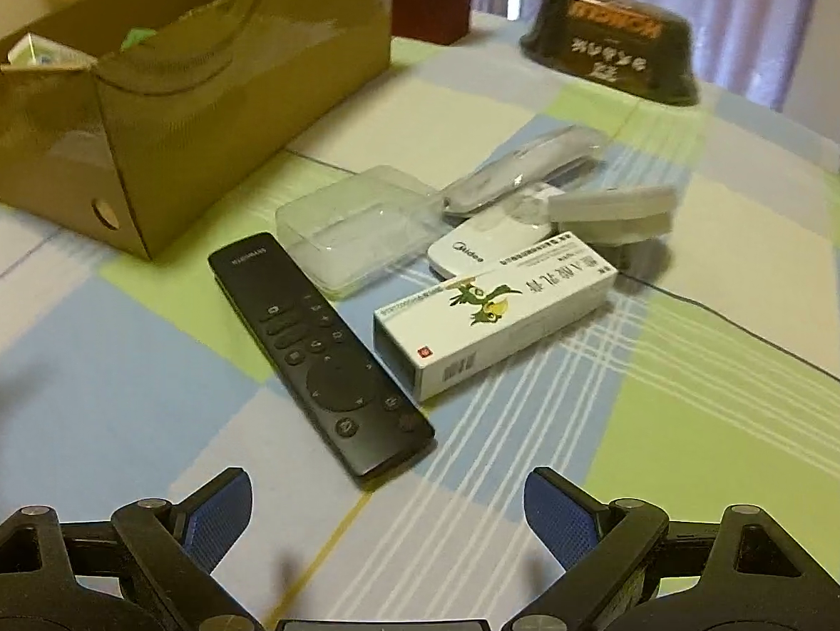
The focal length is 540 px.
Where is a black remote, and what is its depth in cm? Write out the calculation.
Position in the image: (316, 353)
Edges: (282, 380), (350, 329)
Size in the image = √((350 - 282)² + (380 - 329)²) = 85 px
Physical size ≈ 3.8 cm
Distance from the camera = focal length × physical size / size in the image = 540 × 3.8 / 85 = 24.1 cm
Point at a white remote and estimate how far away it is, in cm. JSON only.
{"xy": [470, 257], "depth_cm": 28.0}
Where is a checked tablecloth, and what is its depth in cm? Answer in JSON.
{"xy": [705, 425], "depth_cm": 22.4}
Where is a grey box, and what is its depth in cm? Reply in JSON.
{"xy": [612, 210], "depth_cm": 25.6}
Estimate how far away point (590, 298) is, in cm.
25.7
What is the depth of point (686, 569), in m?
0.076
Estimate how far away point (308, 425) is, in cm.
22.8
